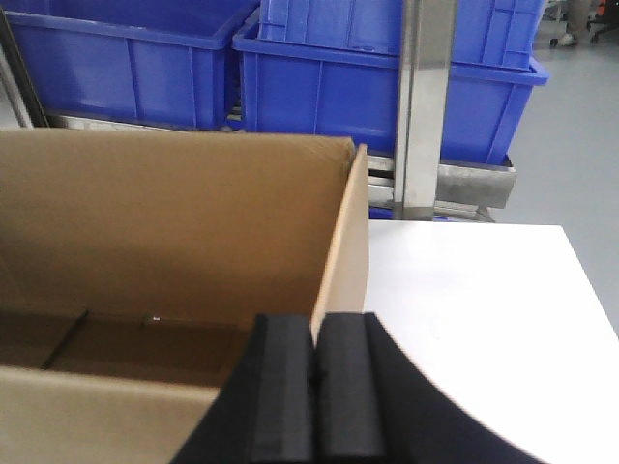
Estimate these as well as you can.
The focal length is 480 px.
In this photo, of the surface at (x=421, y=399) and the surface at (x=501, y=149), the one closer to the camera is the surface at (x=421, y=399).
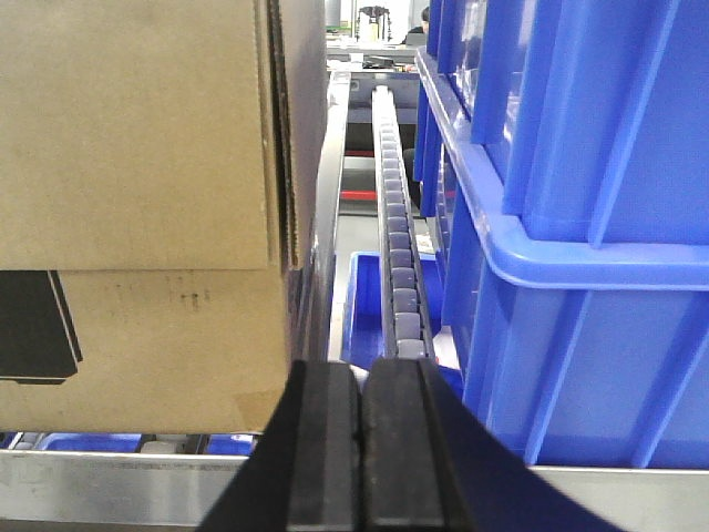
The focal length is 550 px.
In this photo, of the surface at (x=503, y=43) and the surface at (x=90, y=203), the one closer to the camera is the surface at (x=90, y=203).
